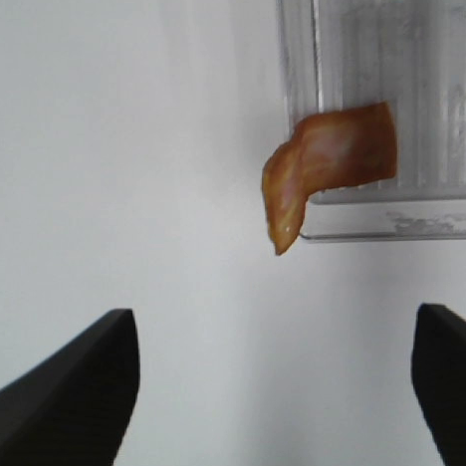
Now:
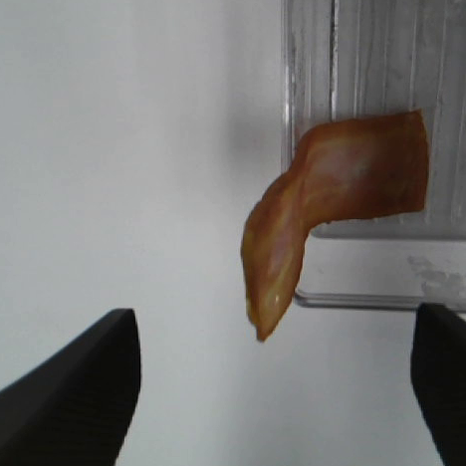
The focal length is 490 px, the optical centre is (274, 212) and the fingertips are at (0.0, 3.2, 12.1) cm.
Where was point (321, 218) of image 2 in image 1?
[317, 187]
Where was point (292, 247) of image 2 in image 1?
[296, 196]
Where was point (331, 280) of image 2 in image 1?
[327, 227]
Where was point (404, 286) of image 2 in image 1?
[382, 226]
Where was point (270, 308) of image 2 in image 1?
[283, 233]
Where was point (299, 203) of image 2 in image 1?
[299, 168]
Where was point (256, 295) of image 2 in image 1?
[273, 219]
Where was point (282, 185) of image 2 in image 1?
[286, 149]
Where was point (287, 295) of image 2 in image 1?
[295, 228]
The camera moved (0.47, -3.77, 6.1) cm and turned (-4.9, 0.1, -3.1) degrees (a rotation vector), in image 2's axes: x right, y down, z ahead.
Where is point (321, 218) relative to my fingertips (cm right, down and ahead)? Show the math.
Same point in image 1: (317, 187)
Lens distortion: small
With the camera's turn undone = (317, 187) rotated by (4.9, -0.1, 3.1) degrees = (319, 147)
Disparity in y = 147 - 218 = -71 px
Pixels from centre = 147 - 212 = -65 px
Depth = (focal length * move down - pixels from centre * move ahead) / disparity = (490 * (-3.77) - (-65) * 6.1) / (-71) = (-1847.3 - (-396.5)) / (-71) = -1450.8 / (-71) = 20.4 cm
Right of the camera = (x - centre x) * depth / focal length = (321 - 274) * 20.4 / 490 = 2.0 cm
Down from the camera = (y - centre y) * depth / focal length = (218 - 212) * 20.4 / 490 = 0.2 cm
From the fingertips = (right, down, depth) - fingertips = (2.0, 0.2, 20.4) - (0.0, 3.2, 12.1) = (2.0, -3.0, 8.3) cm
Between the fingers? no
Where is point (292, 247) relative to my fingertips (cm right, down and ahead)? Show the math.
Same point in image 1: (296, 196)
Lens distortion: small
With the camera's turn undone = (296, 196) rotated by (4.9, -0.1, 3.1) degrees = (297, 155)
Disparity in y = 155 - 247 = -92 px
Pixels from centre = 155 - 212 = -57 px
Depth = (focal length * move down - pixels from centre * move ahead) / disparity = (490 * (-3.77) - (-57) * 6.1) / (-92) = (-1847.3 - (-347.7)) / (-92) = -1499.6 / (-92) = 16.3 cm
Right of the camera = (x - centre x) * depth / focal length = (292 - 274) * 16.3 / 490 = 0.6 cm
Down from the camera = (y - centre y) * depth / focal length = (247 - 212) * 16.3 / 490 = 1.2 cm
From the fingertips = (right, down, depth) - fingertips = (0.6, 1.2, 16.3) - (0.0, 3.2, 12.1) = (0.6, -2.0, 4.2) cm
Between the fingers? no
